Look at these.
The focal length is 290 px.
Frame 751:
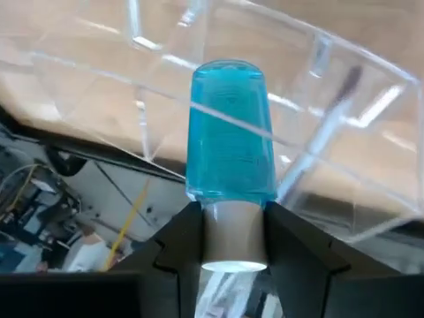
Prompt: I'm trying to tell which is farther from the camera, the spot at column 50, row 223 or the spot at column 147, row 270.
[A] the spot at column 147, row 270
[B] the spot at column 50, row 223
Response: B

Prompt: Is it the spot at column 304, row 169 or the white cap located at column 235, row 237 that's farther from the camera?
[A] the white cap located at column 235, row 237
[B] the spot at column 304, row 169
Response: B

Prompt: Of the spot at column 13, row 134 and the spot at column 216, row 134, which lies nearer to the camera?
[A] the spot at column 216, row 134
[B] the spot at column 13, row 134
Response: A

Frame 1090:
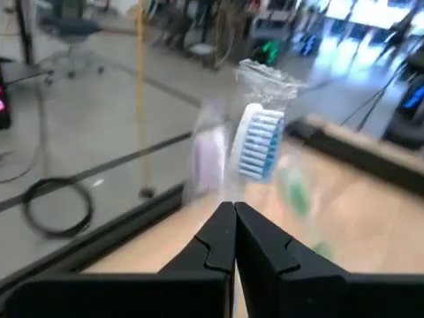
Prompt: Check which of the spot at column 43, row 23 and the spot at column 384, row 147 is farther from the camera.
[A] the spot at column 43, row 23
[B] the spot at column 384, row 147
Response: A

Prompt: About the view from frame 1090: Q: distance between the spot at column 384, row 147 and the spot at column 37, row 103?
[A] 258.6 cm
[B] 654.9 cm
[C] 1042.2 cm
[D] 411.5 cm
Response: A

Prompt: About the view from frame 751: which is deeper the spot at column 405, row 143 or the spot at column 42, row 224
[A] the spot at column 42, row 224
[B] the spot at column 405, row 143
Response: A

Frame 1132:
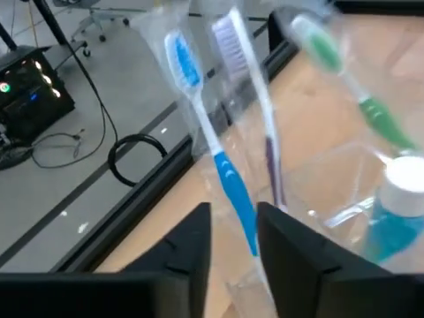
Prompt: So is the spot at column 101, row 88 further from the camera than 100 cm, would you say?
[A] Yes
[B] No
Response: A

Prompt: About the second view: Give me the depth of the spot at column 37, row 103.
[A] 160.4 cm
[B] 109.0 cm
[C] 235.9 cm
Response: C

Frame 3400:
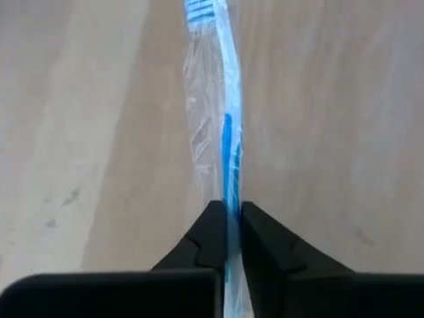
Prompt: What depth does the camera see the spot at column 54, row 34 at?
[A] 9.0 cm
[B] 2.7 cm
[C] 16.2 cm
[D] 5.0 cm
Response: C

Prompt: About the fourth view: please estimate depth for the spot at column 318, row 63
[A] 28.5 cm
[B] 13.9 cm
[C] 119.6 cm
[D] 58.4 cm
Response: B

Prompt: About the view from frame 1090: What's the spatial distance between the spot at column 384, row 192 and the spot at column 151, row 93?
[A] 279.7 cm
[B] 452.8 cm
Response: A

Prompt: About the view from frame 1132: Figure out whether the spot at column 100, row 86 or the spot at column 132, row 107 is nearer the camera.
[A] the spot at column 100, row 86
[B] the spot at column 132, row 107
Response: B

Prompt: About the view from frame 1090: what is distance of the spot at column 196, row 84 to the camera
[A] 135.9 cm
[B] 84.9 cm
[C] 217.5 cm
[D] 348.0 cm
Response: D

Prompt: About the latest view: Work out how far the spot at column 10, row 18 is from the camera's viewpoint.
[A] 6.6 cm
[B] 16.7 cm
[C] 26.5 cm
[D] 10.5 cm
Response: B

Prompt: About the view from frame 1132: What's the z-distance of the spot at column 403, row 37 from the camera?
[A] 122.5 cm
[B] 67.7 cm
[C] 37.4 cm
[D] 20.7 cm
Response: C

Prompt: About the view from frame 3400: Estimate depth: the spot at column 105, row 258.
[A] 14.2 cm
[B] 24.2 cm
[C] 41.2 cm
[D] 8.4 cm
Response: A

